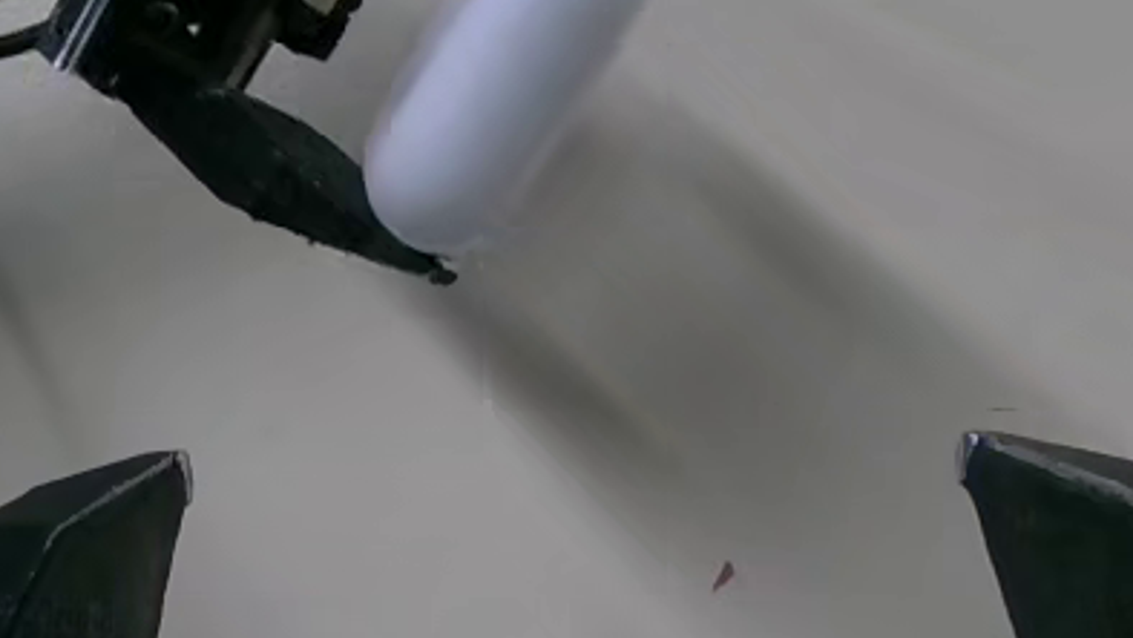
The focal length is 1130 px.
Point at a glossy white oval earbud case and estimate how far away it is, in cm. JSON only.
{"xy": [544, 12], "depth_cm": 14.4}
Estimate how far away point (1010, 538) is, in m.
0.10
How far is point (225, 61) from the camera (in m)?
0.21
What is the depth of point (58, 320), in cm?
33.4
